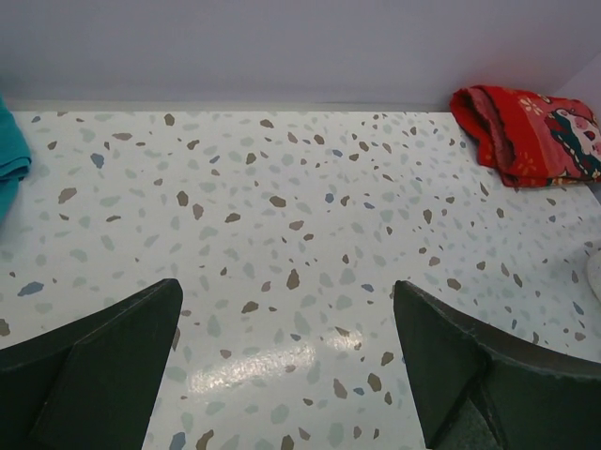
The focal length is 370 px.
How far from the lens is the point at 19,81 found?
0.410 metres

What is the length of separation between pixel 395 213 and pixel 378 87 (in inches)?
8.95

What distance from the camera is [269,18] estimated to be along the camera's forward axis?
0.433 m

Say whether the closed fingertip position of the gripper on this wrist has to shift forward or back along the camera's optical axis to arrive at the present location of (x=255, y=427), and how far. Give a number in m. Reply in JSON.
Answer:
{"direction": "forward", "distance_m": 0.183}

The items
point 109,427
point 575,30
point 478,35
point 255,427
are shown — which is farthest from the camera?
point 575,30

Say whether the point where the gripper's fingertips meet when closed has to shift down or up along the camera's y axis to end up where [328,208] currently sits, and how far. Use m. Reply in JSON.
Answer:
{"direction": "up", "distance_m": 0.050}

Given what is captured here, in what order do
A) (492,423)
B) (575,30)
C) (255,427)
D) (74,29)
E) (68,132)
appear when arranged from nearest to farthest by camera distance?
(492,423) < (255,427) < (74,29) < (68,132) < (575,30)

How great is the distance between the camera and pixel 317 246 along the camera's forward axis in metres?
0.442

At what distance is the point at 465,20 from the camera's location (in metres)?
0.524

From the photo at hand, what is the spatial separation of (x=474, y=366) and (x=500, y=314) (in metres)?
0.462

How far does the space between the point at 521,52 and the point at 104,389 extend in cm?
76.0

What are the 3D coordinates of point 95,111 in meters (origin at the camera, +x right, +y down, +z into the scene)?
(-0.255, -0.142, 0.438)

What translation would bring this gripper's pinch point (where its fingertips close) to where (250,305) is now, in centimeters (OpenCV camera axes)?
(-5.1, 5.6, 23.5)

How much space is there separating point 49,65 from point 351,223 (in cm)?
39.5

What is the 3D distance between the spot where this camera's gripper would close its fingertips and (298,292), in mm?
262

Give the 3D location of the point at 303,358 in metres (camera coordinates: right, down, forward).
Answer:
(-0.003, 0.134, 0.374)

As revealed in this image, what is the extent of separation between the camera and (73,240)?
360 millimetres

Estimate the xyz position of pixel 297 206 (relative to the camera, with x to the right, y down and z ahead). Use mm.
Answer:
(-12, -27, 460)

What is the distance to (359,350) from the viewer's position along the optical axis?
396 millimetres

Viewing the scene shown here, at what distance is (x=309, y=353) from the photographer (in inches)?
14.86

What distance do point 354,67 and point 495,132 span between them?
10.26 inches

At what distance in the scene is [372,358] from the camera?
39.6 centimetres

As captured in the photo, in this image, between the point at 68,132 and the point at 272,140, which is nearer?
the point at 68,132

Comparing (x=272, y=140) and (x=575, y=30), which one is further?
(x=575, y=30)

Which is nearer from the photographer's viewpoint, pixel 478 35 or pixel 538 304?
pixel 538 304

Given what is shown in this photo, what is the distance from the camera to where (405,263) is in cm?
46.9

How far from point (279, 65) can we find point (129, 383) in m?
0.475
